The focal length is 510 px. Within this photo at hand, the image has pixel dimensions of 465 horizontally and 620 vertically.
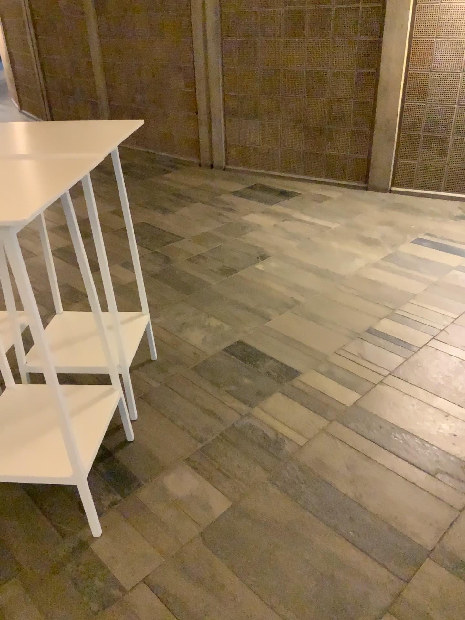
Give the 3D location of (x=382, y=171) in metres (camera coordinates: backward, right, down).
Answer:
(-4.88, 1.43, -1.25)

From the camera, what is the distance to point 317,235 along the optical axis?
411 centimetres

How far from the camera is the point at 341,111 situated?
481 centimetres

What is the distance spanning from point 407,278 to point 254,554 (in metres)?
2.24

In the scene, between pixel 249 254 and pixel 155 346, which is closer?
pixel 155 346

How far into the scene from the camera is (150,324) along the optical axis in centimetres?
297

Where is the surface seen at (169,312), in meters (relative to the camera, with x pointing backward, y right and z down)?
(-3.12, -0.38, 0.06)

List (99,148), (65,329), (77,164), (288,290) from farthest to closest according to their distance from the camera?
(288,290)
(65,329)
(99,148)
(77,164)

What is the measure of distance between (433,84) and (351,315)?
2540 mm

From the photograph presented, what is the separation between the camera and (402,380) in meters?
2.47

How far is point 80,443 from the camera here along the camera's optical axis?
1.76m

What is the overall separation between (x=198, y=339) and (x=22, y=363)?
1.11 meters

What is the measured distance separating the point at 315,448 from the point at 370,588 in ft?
1.97

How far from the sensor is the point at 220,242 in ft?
13.2

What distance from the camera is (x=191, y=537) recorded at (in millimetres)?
1763

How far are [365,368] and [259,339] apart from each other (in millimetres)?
595

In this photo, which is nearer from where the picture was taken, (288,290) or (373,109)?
(288,290)

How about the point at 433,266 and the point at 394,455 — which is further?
the point at 433,266

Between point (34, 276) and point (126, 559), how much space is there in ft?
5.16

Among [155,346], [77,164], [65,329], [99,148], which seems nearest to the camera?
[77,164]

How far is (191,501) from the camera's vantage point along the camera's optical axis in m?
1.90

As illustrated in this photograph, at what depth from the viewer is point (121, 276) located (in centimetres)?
331

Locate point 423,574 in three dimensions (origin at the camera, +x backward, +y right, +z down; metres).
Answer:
(-1.62, 0.61, 0.85)
